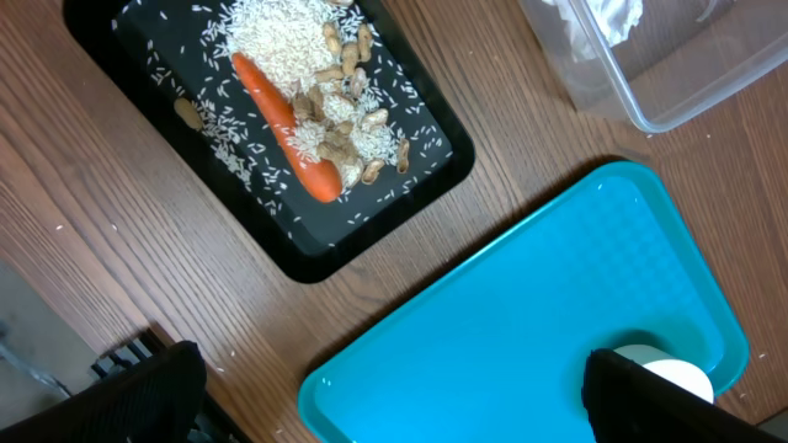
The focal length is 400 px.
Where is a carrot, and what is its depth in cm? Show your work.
Location: (318, 176)
Endpoints: (232, 55), (335, 199)
Apparent span = √((335 - 232)² + (199 - 55)²) = 177 px
Real span ≈ 13.7 cm
Distance = focal length × real span / apparent span = 400 × 13.7 / 177 = 31.0 cm
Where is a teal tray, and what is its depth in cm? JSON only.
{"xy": [592, 281], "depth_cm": 39.9}
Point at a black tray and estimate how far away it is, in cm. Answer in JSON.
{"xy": [313, 234], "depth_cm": 36.3}
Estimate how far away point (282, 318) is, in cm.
38.5
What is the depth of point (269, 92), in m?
0.312
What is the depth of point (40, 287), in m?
0.356
